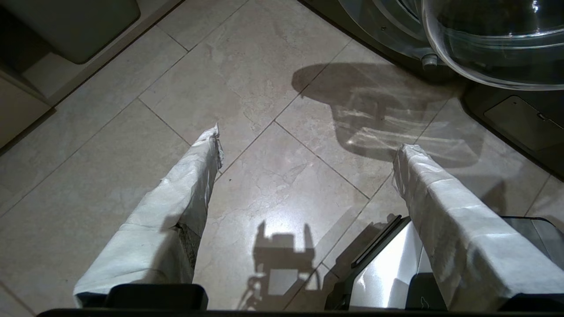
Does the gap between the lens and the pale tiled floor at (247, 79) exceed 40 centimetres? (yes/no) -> yes
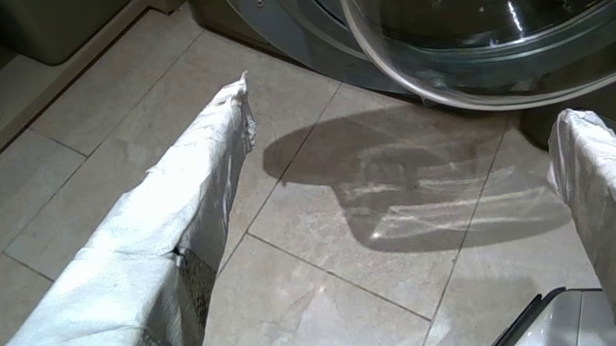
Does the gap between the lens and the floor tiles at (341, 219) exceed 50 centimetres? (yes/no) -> yes
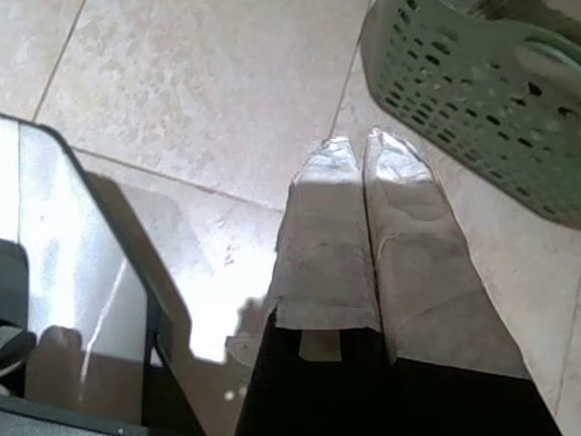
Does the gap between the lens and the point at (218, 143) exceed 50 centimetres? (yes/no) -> yes
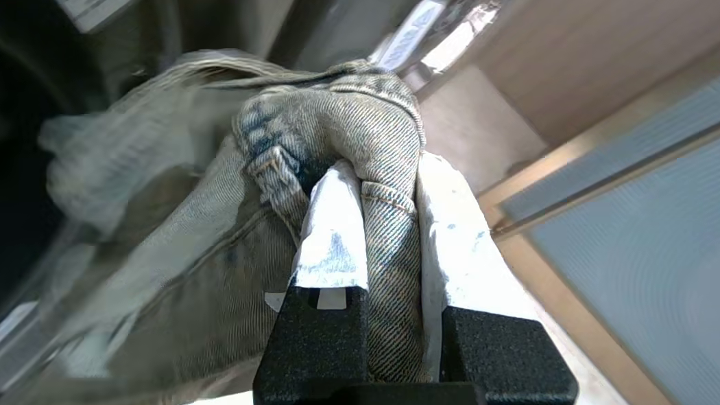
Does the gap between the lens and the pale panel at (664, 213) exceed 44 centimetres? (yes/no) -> yes
